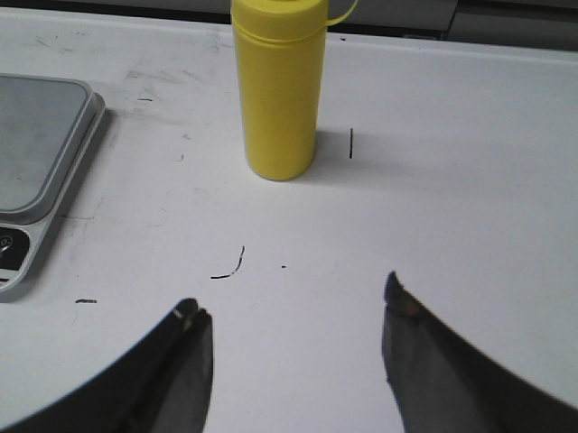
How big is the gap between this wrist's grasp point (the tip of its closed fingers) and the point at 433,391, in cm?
4.3

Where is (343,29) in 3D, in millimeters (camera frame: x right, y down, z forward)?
(67, -206, 522)

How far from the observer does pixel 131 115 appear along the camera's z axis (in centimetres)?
43.5

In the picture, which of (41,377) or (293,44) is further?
(41,377)

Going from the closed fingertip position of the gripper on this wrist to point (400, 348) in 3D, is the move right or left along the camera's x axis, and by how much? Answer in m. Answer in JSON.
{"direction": "right", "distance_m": 0.022}

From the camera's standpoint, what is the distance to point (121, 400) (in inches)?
2.71

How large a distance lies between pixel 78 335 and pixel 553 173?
0.416 m

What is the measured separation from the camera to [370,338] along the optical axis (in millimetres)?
320

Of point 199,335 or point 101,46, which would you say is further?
point 101,46

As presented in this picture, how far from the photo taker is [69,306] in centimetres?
32.8

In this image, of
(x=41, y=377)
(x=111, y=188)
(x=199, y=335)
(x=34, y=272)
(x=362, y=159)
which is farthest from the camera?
(x=362, y=159)

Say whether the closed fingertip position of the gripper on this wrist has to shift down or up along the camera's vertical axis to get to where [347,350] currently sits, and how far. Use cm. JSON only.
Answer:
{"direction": "down", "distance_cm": 7.0}

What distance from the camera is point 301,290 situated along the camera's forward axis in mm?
339

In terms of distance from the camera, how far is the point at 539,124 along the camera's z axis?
0.439 meters

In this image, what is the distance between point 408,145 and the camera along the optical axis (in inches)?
16.63

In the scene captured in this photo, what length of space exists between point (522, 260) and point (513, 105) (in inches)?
7.07

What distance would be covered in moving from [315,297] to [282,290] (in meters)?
0.026

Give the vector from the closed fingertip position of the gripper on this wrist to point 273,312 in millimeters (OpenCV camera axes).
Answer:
(-13, 47, 212)

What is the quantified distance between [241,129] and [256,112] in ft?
0.343

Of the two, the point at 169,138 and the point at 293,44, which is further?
the point at 169,138

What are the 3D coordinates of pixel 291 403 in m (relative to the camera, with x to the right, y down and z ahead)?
(0.003, 0.130, 0.295)

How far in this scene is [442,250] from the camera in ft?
1.182

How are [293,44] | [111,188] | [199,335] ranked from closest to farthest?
[199,335]
[293,44]
[111,188]

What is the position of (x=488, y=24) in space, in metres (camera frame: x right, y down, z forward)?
(0.224, -0.201, 0.497)

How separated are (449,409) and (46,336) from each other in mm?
317

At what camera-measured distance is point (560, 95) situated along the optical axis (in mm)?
463

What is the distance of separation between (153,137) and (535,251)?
346mm
